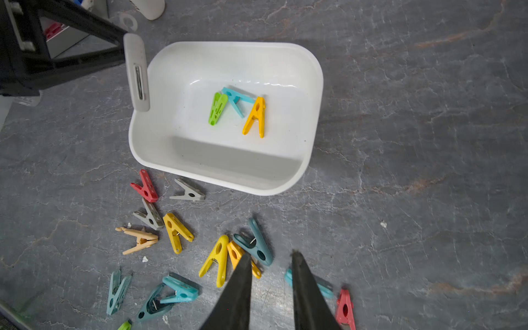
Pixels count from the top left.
Suppose the image is rotated so its right edge becomes the top edge. Would the blue clothespin at <257, 249> be below or above the red pin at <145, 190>?
Above
Measuring the green clothespin at <220, 98>'s sideways offset from the gripper along the camera's right-to-left axis, is it positive or negative?
Positive
To push the blue clothespin at <257, 249> toward the yellow clothespin at <175, 227>, should I put my hand on the left or right side of the blue clothespin at <257, 249>, as seen from the camera?
Right
As the wrist camera sees it, which direction, right or left, brings the gripper toward contact with the red pin?
Left
